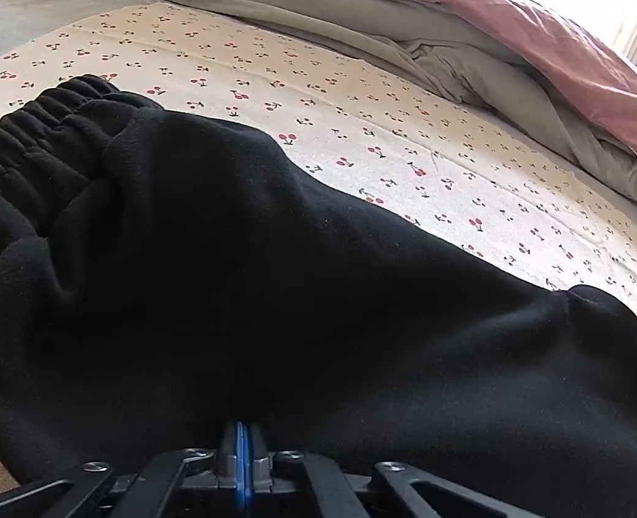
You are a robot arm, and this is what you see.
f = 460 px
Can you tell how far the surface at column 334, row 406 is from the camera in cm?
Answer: 15.3 cm.
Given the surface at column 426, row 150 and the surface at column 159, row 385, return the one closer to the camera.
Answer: The surface at column 159, row 385.
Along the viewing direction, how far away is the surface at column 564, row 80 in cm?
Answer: 53.6 cm.
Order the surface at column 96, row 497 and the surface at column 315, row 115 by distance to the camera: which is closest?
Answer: The surface at column 96, row 497.
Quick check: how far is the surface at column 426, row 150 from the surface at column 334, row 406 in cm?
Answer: 29.7 cm.
